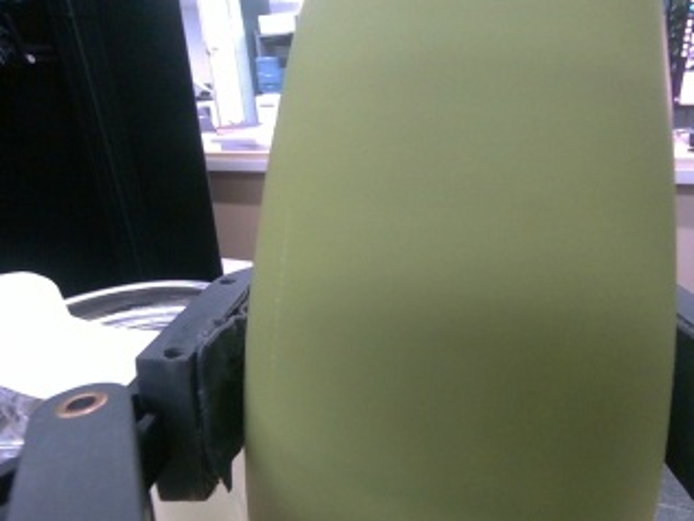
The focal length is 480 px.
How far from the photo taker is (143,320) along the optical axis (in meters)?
0.193

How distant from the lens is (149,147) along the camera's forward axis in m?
1.397

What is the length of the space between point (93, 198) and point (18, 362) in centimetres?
141.7

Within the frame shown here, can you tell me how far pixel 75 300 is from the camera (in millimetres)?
196

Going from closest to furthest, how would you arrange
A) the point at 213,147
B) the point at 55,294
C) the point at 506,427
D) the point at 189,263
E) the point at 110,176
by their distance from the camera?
the point at 506,427 < the point at 55,294 < the point at 110,176 < the point at 189,263 < the point at 213,147

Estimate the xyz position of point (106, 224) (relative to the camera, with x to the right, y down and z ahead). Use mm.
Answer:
(-685, -104, 1428)

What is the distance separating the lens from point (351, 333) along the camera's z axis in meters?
0.061

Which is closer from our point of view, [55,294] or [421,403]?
[421,403]

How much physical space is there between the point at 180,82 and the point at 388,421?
1485 millimetres

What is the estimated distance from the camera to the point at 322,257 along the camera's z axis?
0.061 metres

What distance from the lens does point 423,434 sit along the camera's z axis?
0.060m

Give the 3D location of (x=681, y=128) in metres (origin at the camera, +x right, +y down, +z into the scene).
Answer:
(1.066, -0.423, 1.411)

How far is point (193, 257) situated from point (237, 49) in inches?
112.35

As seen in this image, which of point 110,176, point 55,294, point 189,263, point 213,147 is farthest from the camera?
point 213,147

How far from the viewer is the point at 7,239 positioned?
4.182 feet

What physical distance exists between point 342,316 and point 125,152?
147.4cm

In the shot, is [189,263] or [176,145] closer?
[176,145]

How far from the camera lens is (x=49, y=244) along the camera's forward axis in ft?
4.425

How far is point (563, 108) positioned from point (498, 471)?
4.6cm

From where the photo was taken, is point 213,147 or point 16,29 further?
point 213,147

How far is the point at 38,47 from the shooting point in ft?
3.983

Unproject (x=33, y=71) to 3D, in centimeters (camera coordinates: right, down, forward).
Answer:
(-76.9, -46.8, 124.6)

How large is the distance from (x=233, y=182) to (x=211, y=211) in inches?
9.09
